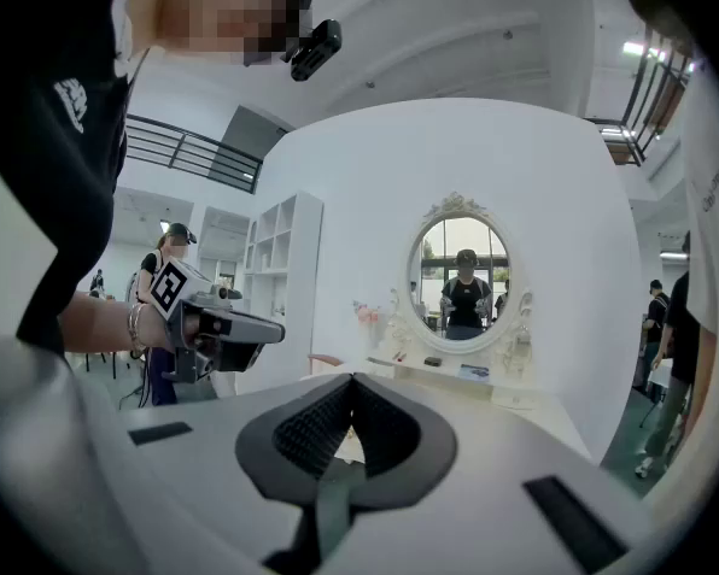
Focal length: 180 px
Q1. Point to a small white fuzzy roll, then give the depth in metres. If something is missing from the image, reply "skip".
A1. skip

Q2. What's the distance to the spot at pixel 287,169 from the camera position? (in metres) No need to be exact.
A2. 2.0 m

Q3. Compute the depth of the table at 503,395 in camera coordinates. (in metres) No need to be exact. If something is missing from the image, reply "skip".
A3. 0.5 m

